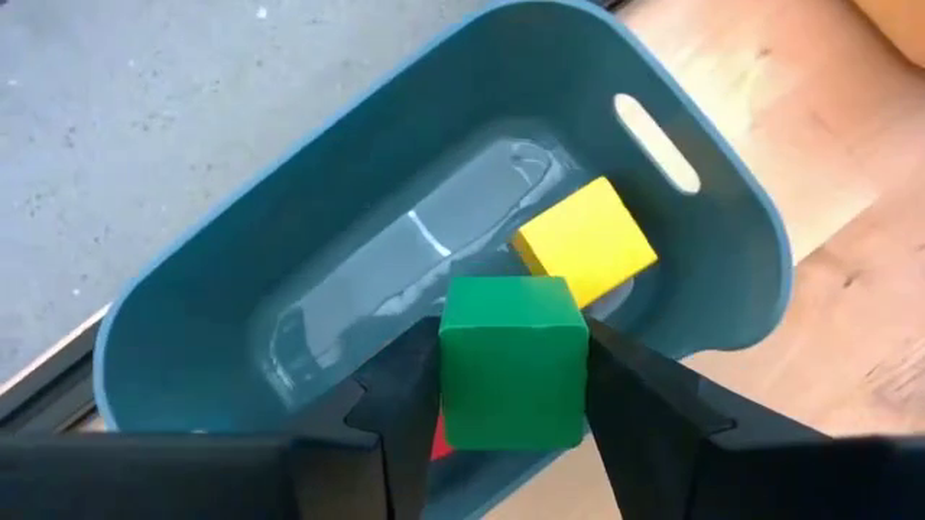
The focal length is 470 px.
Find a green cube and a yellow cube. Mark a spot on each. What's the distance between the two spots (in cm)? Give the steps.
Green cube: pixel (515, 361), depth: about 9.2 cm
Yellow cube: pixel (586, 244), depth: about 13.3 cm
Difference in the image plane: about 3.5 cm
Depth difference = 13.3 - 9.2 = 4.1 cm
Straight-line distance = sqrt(difference in the image plane^2 + depth difference^2) = sqrt(3.5^2 + 4.1^2) = 5.4 cm
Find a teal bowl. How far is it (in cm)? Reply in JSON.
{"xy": [203, 275], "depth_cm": 12.0}
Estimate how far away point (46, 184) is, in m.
0.172
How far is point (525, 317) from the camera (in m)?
0.094
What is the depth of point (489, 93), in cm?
13.9
